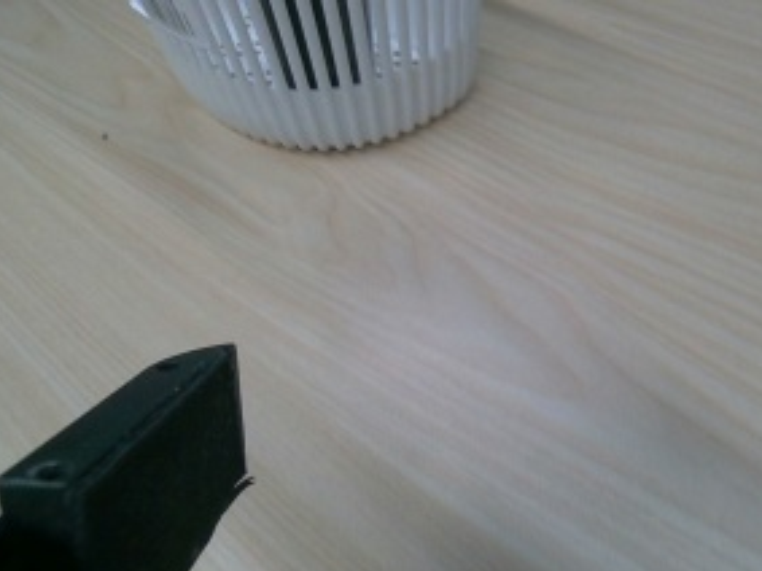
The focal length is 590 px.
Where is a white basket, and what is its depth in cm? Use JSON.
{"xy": [321, 74], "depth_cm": 20.5}
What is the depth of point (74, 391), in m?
0.182
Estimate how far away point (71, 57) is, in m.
0.286
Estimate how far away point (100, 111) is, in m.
0.261
